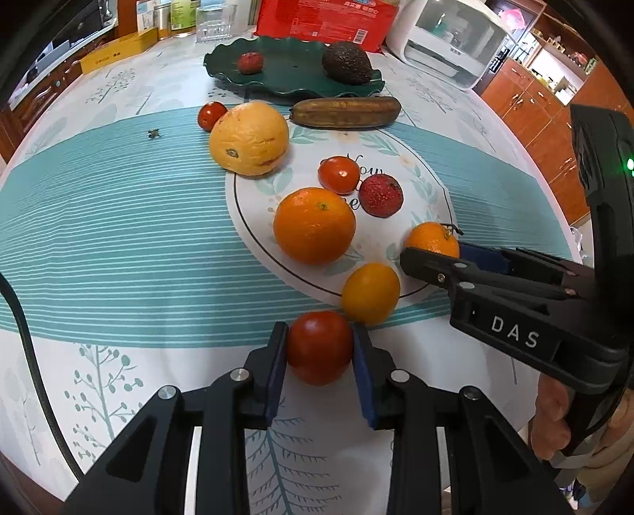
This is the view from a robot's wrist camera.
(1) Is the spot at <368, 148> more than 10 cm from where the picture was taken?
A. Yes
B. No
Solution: A
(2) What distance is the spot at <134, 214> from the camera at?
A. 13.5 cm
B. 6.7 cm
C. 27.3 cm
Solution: A
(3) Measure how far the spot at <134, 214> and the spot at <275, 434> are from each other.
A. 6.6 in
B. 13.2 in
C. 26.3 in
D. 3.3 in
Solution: A
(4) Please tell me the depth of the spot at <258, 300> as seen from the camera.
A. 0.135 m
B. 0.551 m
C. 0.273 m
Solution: A
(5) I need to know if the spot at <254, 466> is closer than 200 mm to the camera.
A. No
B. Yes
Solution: B
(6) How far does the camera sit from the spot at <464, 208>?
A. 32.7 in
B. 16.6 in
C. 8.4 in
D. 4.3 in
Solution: C
